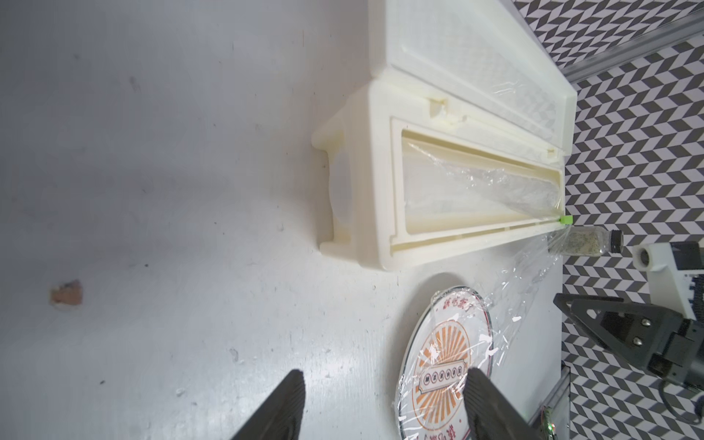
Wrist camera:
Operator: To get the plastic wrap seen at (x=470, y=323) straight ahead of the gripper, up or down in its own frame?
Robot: Move down.
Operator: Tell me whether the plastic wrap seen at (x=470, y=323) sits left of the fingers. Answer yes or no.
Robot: No
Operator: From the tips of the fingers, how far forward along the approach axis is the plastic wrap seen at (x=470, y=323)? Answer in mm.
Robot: Roughly 177 millimeters ahead of the tips.
